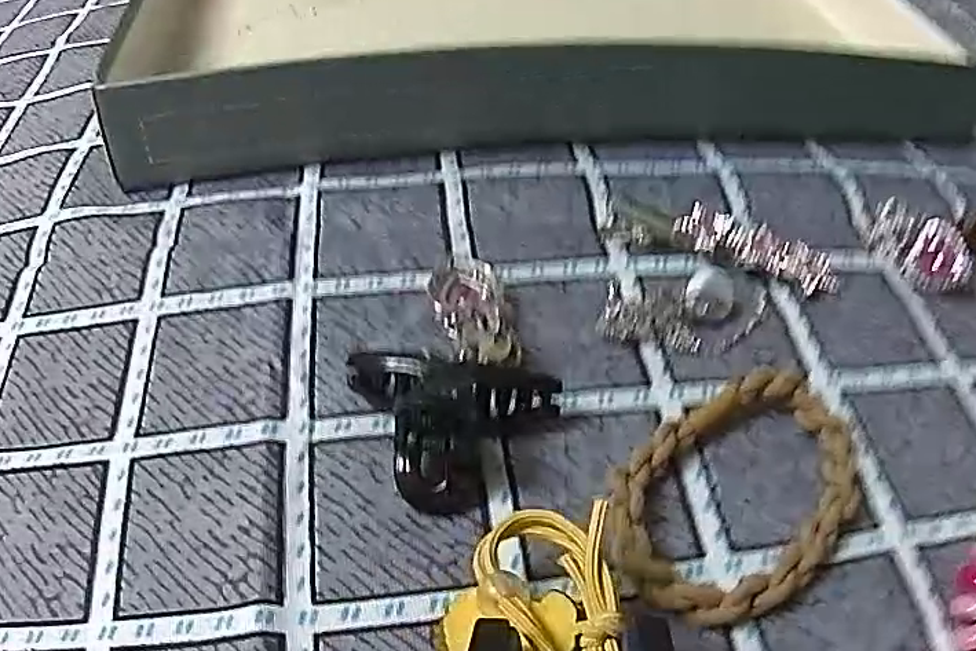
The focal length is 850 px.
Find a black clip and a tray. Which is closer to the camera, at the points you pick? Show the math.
Black clip: pixel (445, 408), depth ≈ 15.6 cm
Tray: pixel (315, 22), depth ≈ 28.3 cm
Comparison: 15.6 < 28.3
Answer: black clip
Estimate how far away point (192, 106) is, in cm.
19.8
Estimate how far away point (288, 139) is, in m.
0.216
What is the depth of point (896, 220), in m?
0.237
